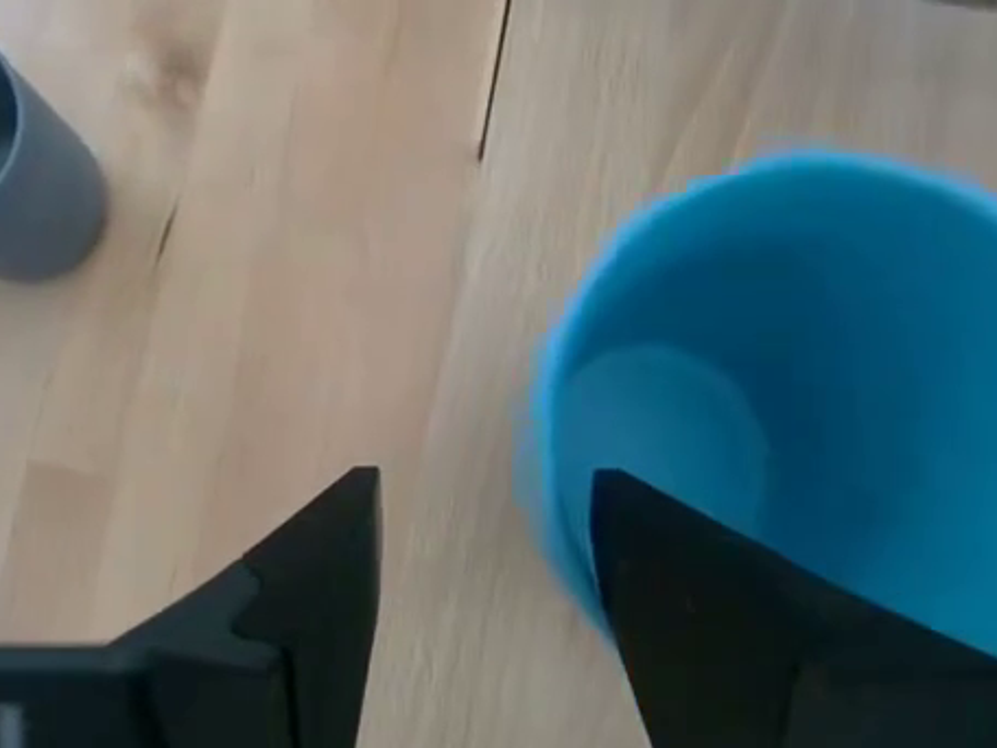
Prompt: Estimate how much forward motion is left before the fingertips draw even with the sky-blue mug at x=801, y=394.
[1] 0.063 m
[2] 0.120 m
[3] 0.226 m
Response: 1

Prompt: Side of the sky-blue mug at x=801, y=394 with respect to the end effector: left or right?
[1] left
[2] right
Response: 2

